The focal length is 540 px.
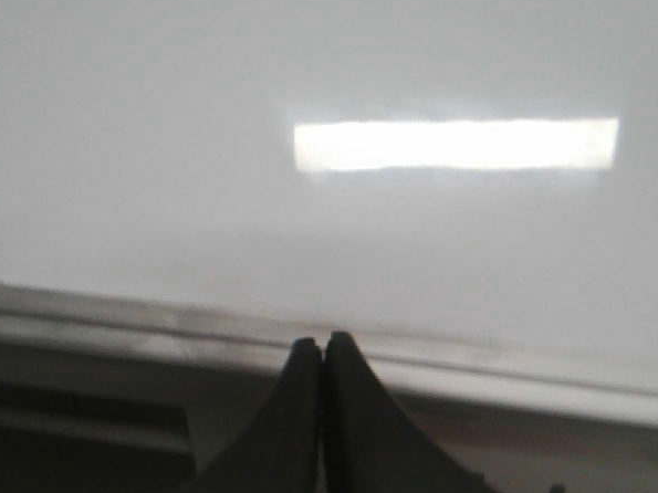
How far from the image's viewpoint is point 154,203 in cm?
20.1

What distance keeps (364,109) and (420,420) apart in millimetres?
117

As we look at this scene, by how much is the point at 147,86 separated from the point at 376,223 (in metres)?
0.11

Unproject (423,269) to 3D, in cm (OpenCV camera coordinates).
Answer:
(3.3, 0.8, 18.9)

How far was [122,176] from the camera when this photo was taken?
205 mm

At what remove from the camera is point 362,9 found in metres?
0.21

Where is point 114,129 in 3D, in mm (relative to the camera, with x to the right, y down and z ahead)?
(-83, -45, 209)

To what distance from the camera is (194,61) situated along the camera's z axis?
0.702ft

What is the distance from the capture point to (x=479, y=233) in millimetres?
190

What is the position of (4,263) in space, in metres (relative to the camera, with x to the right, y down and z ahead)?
(-0.119, 0.006, 0.201)

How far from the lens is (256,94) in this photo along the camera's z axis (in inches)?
8.22

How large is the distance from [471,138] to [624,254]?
64 mm

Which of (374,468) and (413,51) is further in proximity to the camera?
(413,51)

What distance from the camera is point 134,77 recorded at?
21.4cm

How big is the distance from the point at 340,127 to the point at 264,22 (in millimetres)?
55

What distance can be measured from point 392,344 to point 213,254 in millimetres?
71

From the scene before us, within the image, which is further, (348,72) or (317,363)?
(348,72)

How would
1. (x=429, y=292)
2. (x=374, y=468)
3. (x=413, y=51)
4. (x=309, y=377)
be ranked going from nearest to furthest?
(x=374, y=468), (x=309, y=377), (x=429, y=292), (x=413, y=51)

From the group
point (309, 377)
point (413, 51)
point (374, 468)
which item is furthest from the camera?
point (413, 51)

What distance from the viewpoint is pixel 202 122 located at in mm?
208

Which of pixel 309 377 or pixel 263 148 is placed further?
pixel 263 148

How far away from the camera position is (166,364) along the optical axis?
192mm

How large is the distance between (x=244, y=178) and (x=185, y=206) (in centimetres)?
2.4
